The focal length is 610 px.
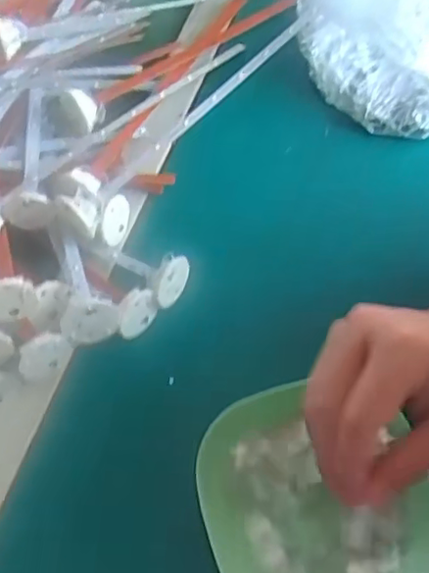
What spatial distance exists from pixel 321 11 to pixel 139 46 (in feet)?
0.53

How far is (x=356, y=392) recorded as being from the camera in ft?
0.92

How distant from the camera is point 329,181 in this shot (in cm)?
52.5

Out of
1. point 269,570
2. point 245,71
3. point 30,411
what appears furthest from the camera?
point 245,71

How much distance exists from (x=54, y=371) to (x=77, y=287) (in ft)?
0.20

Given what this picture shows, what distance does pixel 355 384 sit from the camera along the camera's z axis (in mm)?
283

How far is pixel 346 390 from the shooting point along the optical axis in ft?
0.94

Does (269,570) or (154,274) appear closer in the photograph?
(269,570)

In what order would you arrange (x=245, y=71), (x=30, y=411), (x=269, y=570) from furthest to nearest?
(x=245, y=71)
(x=30, y=411)
(x=269, y=570)

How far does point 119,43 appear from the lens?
562mm

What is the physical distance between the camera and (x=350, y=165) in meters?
0.53

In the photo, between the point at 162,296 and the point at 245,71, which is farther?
the point at 245,71

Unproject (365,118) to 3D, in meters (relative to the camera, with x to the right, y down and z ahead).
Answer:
(0.126, -0.140, 0.517)

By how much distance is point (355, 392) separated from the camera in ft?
0.92

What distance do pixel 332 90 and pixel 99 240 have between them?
23.9 centimetres

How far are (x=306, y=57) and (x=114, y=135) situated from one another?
0.18 meters

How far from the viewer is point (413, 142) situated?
518 mm

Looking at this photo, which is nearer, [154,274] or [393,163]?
[154,274]

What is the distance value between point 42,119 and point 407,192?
318 mm

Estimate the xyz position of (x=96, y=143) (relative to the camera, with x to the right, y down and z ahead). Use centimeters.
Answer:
(-9.5, -11.4, 49.7)

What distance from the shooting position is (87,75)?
0.53 metres

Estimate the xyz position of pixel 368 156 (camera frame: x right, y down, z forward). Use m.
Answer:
(0.131, -0.110, 0.524)

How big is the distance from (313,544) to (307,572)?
18 millimetres
